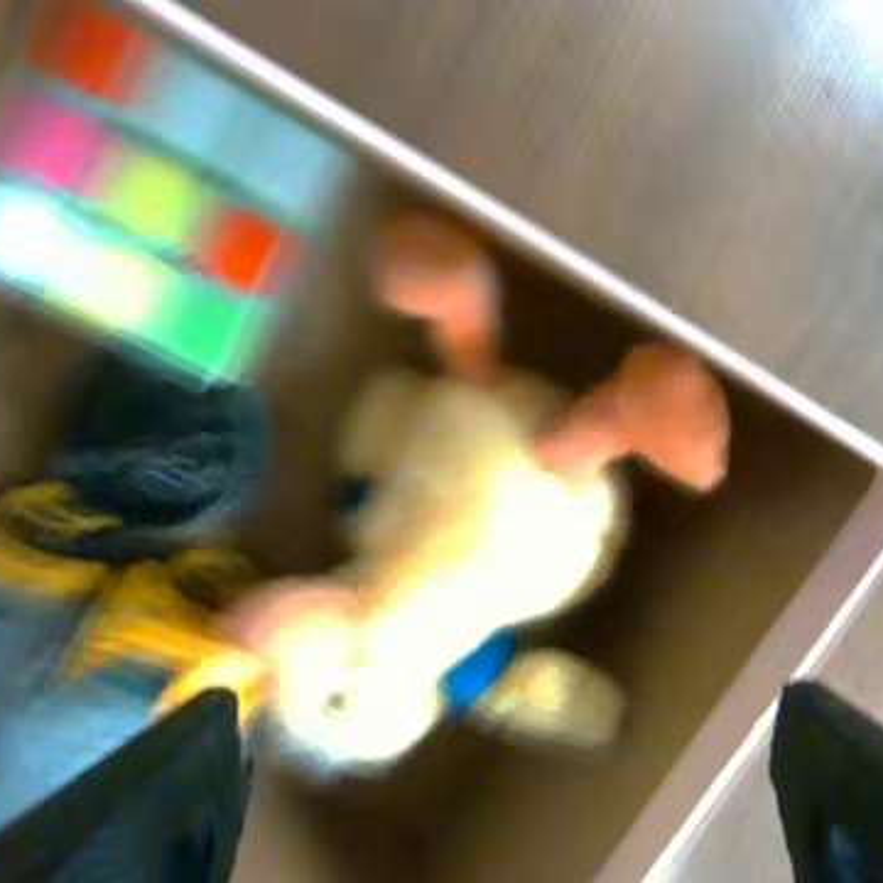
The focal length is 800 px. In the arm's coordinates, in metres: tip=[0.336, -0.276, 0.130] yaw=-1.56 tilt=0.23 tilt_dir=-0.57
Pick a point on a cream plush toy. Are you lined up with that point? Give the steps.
Cream plush toy: at (484, 528)
Going straight down, the gripper lands at: (468, 494)
Offset right in the picture ≈ 0.004 m
Offset up in the picture ≈ -0.007 m
Picture right, in the arm's axes = (cos(yaw), sin(yaw)) = (cos(-1.56), sin(-1.56)) = (0.011, -1.000)
Picture up, in the arm's axes = (-sin(yaw), cos(yaw)) = (1.000, 0.011)
Move = offset right × picture right + offset up × picture up = 0.004 × (0.011, -1.000) + (-0.007) × (1.000, 0.011) = (-0.007, -0.004) m
New position = tip + move = (0.336, -0.276) + (-0.007, -0.004) = (0.329, -0.280) m
Distance to move = √((-0.007)² + (-0.004)²) = 0.008 m
Lined up (within 0.02 m)? 0.008 < 0.02, so yes
